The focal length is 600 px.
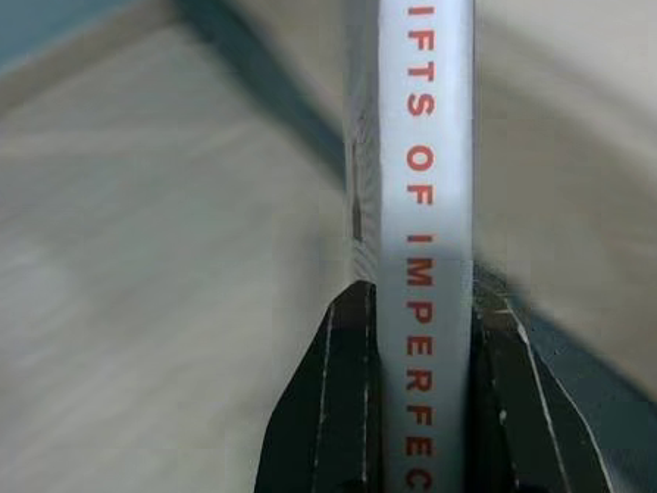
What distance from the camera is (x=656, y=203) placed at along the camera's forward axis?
37.0cm

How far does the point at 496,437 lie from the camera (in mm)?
66

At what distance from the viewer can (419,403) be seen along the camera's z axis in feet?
0.238

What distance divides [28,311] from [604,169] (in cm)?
80.0

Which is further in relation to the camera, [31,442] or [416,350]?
[31,442]

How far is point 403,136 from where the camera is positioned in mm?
70

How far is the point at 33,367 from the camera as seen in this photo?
0.864 metres

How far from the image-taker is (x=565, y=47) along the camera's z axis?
1.328ft

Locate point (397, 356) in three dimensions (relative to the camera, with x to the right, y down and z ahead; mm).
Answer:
(8, 13, 72)

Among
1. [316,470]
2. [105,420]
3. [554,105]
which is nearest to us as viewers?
[316,470]

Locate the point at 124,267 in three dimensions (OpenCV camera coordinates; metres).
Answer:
(-0.295, 0.030, 0.897)

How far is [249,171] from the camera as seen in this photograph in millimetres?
951

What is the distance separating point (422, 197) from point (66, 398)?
88.2cm

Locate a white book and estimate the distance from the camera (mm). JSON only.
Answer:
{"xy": [424, 177], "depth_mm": 70}

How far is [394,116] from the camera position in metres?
0.070

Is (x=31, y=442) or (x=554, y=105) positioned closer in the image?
(x=554, y=105)
